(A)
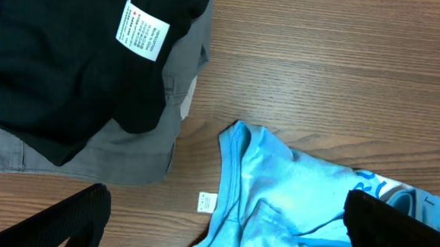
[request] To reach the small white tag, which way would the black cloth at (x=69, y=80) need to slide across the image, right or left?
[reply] Right
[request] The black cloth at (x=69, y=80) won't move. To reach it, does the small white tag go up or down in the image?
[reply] Down
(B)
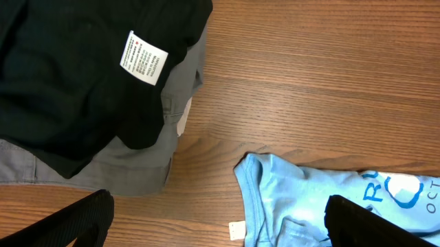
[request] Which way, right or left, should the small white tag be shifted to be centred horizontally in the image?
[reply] Right
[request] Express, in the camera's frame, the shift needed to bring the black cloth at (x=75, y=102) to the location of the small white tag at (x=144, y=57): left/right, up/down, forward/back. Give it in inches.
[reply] 2.3 inches right, then 1.1 inches up, then 0.7 inches back
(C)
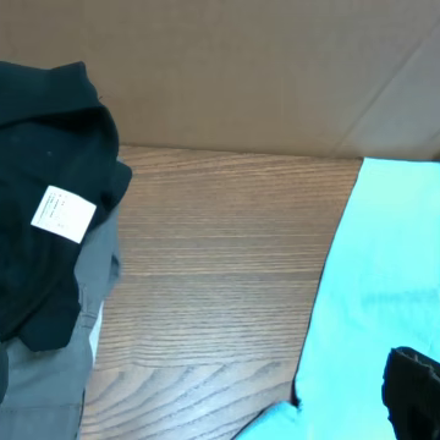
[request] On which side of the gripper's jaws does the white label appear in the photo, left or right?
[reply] Left
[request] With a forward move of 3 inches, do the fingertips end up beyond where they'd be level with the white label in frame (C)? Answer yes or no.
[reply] No
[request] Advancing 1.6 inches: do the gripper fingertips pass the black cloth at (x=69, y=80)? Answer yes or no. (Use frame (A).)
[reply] No
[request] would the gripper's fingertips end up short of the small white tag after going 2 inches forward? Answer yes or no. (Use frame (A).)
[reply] Yes
